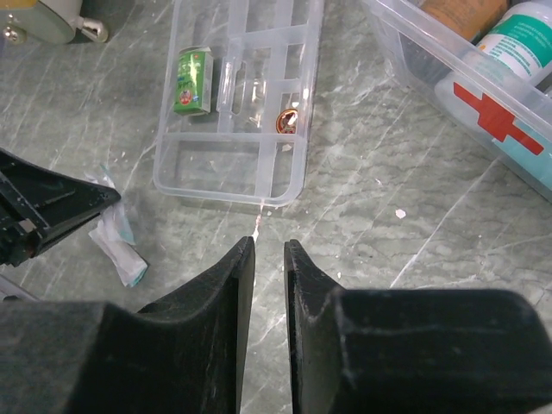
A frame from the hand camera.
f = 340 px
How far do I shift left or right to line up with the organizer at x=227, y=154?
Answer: Left 0.051 meters
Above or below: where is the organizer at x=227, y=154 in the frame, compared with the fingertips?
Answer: Above
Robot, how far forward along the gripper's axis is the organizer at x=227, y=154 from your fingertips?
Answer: 0.164 meters
